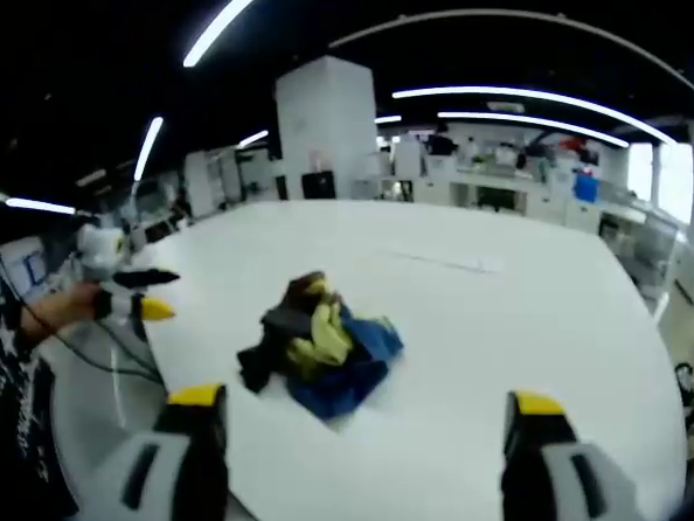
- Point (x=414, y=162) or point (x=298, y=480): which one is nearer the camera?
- point (x=298, y=480)
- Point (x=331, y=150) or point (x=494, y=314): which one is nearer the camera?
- point (x=494, y=314)
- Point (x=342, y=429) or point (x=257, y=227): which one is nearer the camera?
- point (x=342, y=429)
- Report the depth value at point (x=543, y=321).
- 30.5 cm
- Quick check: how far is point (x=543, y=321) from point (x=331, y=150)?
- 291.7 cm
